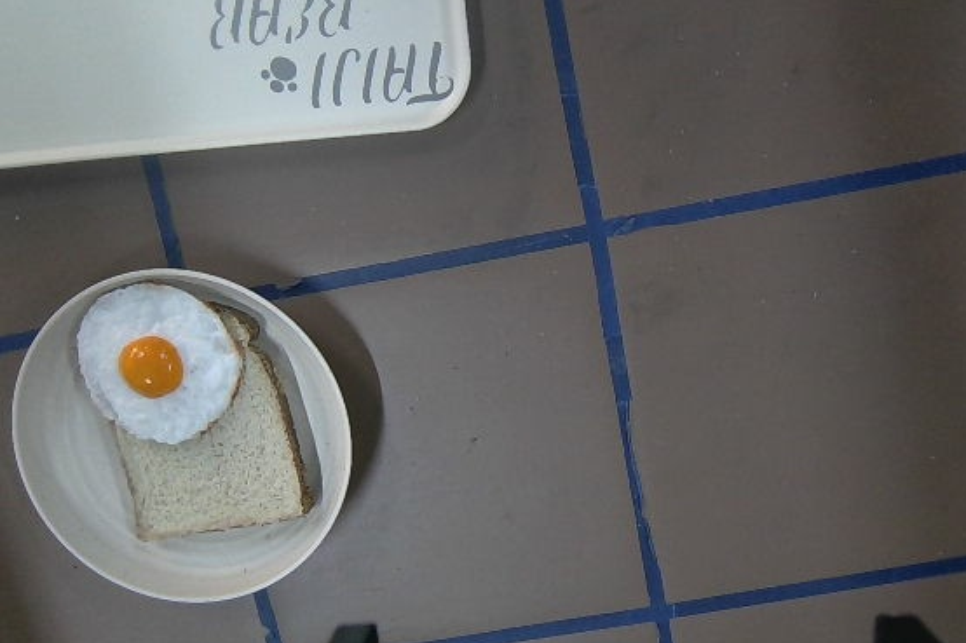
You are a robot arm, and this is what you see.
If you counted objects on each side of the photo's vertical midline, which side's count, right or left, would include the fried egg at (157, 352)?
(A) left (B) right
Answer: (A) left
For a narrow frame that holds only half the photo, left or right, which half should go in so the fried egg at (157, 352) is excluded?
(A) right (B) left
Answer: (A) right
